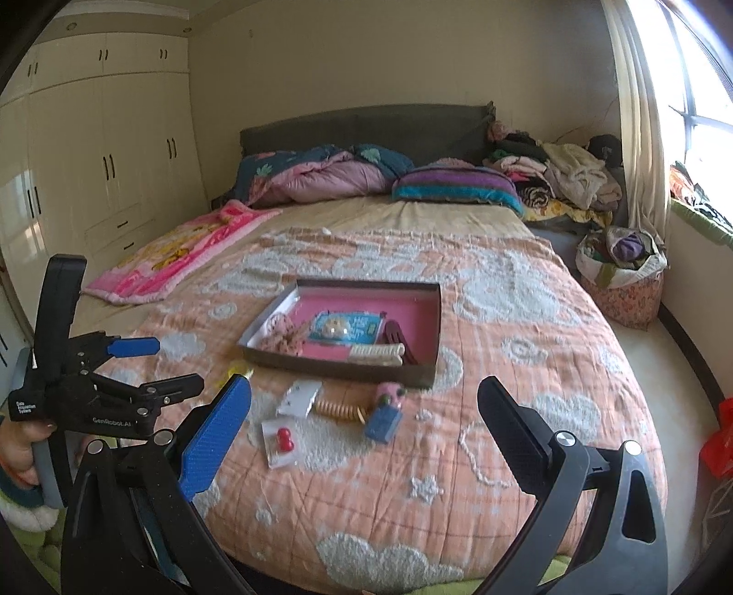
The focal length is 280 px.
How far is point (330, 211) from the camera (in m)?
1.27
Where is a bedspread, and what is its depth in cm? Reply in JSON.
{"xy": [431, 507], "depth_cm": 22.2}
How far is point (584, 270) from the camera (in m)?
1.15
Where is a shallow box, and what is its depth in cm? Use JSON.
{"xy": [413, 304], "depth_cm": 52.7}
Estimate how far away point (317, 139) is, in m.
2.00
